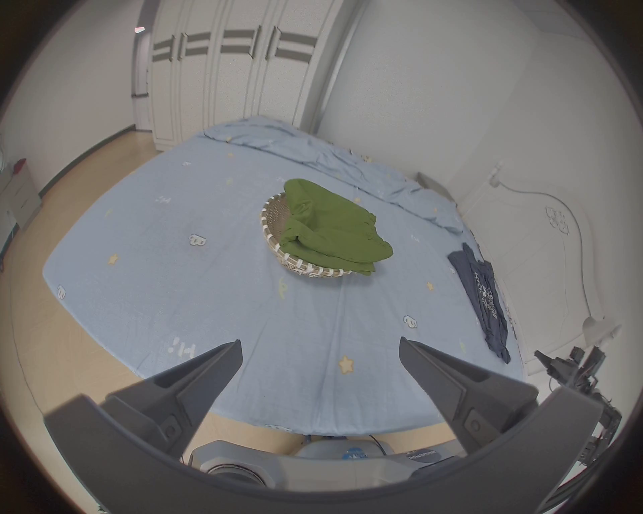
Say which is nearer to the lens: the point at x=324, y=198 or the point at x=260, y=403.
=> point at x=260, y=403
Please compute the straight-line distance between the point at x=373, y=347 and the point at x=275, y=134. Measure in cm. No need to be exact. Number only.
=> 102
Report the depth value at the point at x=353, y=294. Measure in cm. No need to be exact. Number only.
=> 43
Can you see whether the point at x=206, y=171 or the point at x=373, y=347 is farther from the camera?
=> point at x=206, y=171
From this vantage point, how far off is the point at x=275, y=134? Measure in cm. No need to be exact. Number only.
=> 78
What is the Euclidean distance between the point at x=324, y=198 and the point at x=260, y=403? Measure in cm. No need to be exact. Number only.
=> 48
